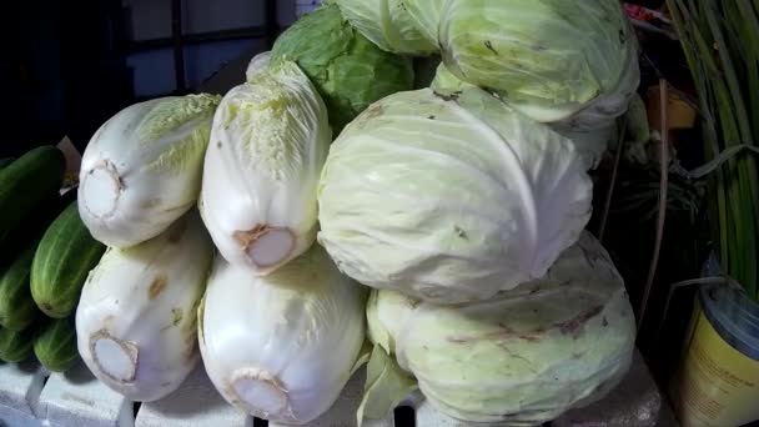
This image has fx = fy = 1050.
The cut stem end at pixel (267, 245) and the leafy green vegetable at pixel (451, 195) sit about seven inches from each other.
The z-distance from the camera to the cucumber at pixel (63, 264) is forty inches.
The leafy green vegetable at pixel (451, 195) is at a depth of thirty-two inches.
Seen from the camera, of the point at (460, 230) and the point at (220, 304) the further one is the point at (220, 304).
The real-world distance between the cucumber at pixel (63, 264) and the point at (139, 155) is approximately seven inches.
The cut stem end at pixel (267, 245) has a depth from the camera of thirty-five inches.
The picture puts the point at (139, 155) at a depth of thirty-six inches.
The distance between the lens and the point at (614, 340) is thirty-six inches.
